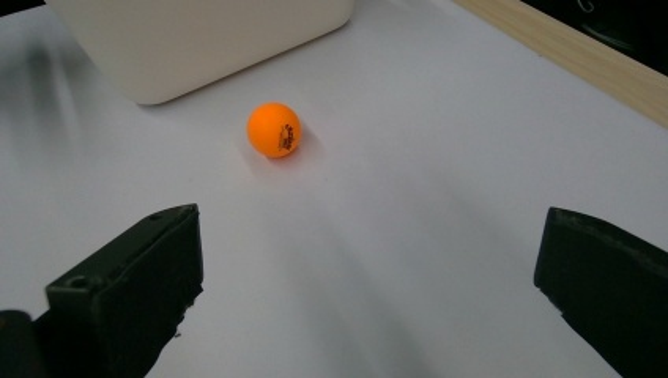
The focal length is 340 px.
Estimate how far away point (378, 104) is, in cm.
29.8
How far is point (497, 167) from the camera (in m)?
0.26
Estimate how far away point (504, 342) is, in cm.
19.0
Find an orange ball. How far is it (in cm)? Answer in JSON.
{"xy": [274, 126], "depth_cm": 24.2}
